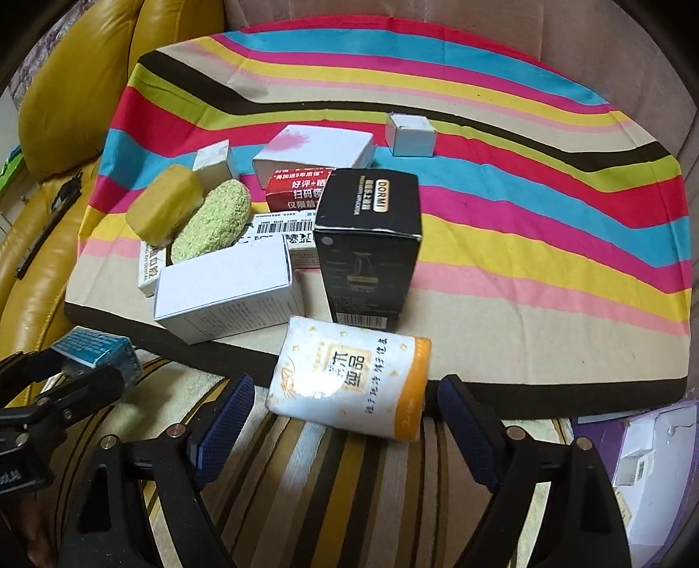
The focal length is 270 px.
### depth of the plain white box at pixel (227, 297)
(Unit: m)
0.126

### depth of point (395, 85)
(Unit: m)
0.343

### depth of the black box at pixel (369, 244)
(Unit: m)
0.091

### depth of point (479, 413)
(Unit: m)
0.077

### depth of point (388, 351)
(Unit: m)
0.125

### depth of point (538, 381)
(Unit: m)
0.139

